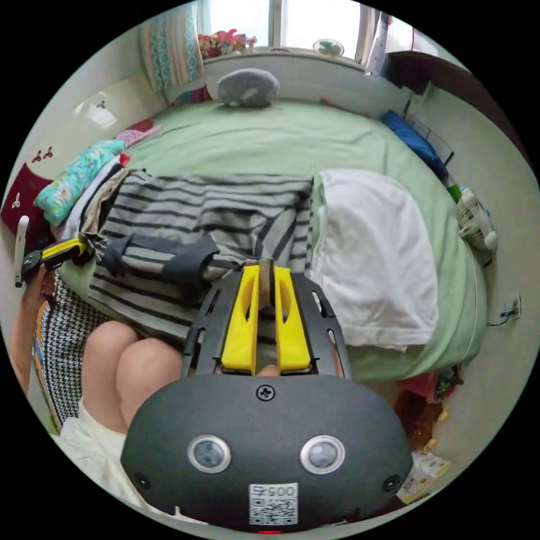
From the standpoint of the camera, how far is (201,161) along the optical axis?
0.36m

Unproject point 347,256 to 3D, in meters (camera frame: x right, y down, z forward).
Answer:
(0.112, -0.024, 0.213)

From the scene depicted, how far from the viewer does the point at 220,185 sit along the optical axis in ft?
1.03

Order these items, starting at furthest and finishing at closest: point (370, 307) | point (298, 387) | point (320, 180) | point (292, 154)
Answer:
point (292, 154)
point (320, 180)
point (370, 307)
point (298, 387)

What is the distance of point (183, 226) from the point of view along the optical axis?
274 mm

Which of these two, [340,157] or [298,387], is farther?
[340,157]

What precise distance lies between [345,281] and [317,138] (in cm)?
53.2

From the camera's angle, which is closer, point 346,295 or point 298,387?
point 298,387

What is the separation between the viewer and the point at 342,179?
255 mm

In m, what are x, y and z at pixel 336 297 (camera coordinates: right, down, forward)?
(0.090, 0.034, 0.204)

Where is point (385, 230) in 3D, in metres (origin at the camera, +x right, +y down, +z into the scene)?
(0.192, -0.071, 0.217)

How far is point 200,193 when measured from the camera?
0.992 feet

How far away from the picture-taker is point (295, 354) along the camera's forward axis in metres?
0.06

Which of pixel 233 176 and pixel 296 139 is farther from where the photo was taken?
pixel 296 139

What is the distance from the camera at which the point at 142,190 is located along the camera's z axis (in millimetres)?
274

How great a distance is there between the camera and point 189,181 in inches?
12.51

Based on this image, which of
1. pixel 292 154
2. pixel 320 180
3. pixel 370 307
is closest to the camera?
pixel 370 307

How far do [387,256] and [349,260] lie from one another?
2.61 inches

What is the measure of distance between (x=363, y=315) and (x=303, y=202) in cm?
22.4

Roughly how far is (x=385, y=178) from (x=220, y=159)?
43.1 cm

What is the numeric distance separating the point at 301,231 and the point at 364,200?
0.411ft

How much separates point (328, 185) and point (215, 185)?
0.808 feet

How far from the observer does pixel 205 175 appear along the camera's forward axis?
1.098ft
